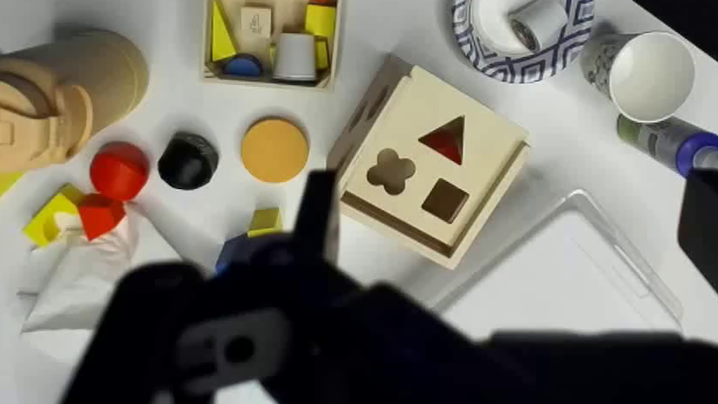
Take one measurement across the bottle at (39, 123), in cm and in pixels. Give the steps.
Physical size ≈ 8.9 cm
Edges: (17, 51), (53, 165)
Apparent size = √((53 - 17)² + (165 - 51)²) = 120 px
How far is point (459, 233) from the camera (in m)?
0.614
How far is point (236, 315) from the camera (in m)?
0.112
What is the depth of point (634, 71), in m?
0.661
